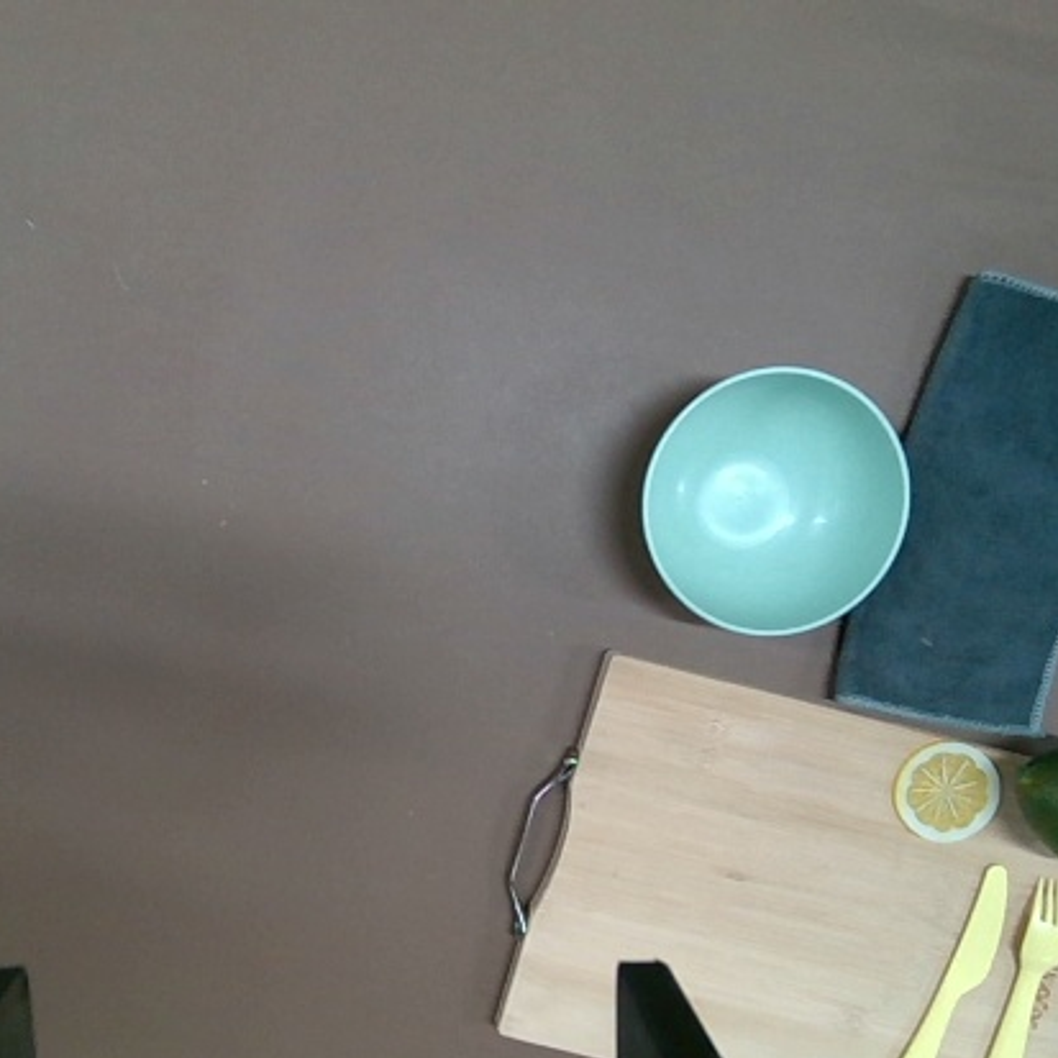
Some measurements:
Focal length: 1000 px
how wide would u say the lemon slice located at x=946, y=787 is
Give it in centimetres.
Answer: roughly 5.9 cm
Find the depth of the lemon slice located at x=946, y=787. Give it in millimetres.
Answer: roughly 552 mm
